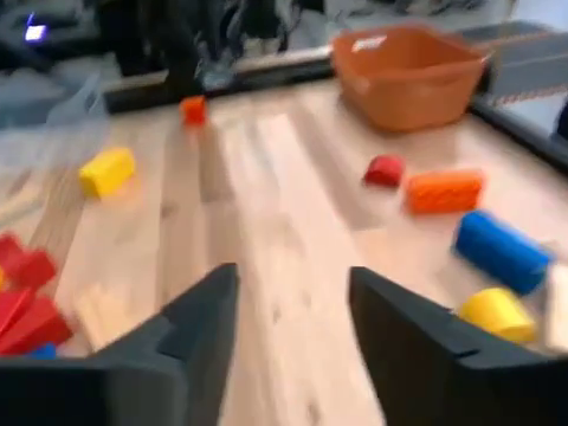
The spot at (220, 310) — depth?
=> 8.1 cm.
Is the camera closer to the spot at (495, 341) than to the spot at (279, 210)? (yes/no)
=> Yes.
Where along the depth axis is the orange bin at (414, 72), counting from the camera?
=> 43.5 cm.
How far does the camera sit from the spot at (534, 283)?
=> 27.9 cm.
Distance of the spot at (88, 114) from camera < 40 cm? (yes/no)
=> No.
How much distance lies between the spot at (88, 114) and the orange bin at (414, 72), point to point?
=> 41.2 cm.
